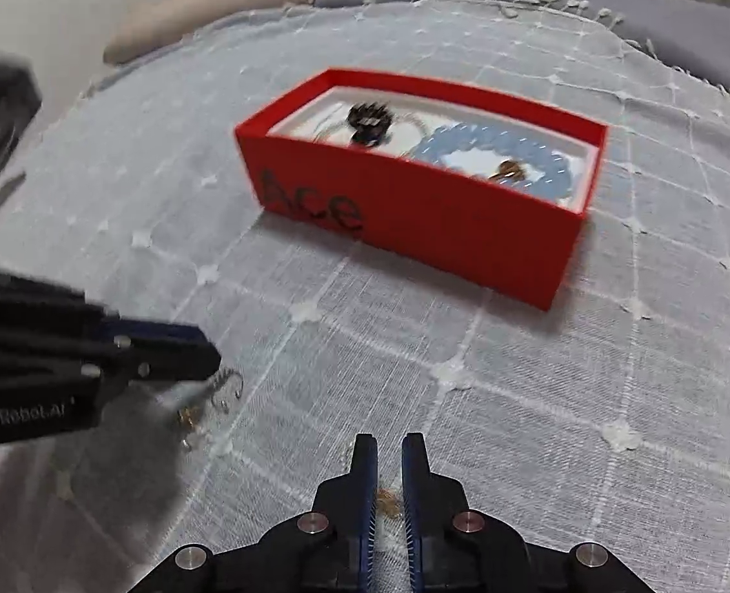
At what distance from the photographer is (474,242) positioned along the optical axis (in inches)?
6.47

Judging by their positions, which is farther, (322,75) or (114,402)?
(322,75)

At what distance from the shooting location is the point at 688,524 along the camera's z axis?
0.095 meters

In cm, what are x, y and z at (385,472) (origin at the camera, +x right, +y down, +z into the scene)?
(0.7, 6.3, 13.4)

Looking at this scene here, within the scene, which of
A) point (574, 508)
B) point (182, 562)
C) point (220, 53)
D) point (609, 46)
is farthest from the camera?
point (220, 53)

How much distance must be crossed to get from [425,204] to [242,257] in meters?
0.108

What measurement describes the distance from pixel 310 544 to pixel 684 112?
438mm

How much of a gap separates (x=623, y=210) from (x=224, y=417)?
250mm

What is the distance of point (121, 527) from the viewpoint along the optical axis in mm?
127

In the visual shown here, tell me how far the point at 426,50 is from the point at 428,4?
10.55 inches

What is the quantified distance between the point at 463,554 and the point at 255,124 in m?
0.221

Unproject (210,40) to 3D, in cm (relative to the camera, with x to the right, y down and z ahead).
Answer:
(-30.1, -50.1, 61.3)

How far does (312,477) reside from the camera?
136mm

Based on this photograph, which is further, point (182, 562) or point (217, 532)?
point (217, 532)

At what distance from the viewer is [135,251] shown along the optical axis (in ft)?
0.778

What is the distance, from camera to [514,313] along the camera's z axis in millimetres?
169

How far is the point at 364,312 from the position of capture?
7.10 inches

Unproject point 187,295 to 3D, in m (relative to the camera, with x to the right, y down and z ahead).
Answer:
(-0.097, -0.003, 0.204)

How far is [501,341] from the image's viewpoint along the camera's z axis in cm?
16.1

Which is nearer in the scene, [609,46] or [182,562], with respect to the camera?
[182,562]

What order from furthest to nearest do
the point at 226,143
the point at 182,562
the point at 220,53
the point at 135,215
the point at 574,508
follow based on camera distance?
the point at 220,53, the point at 226,143, the point at 135,215, the point at 574,508, the point at 182,562

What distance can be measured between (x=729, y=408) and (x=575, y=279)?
0.103 meters

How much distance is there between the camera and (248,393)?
16.1 centimetres
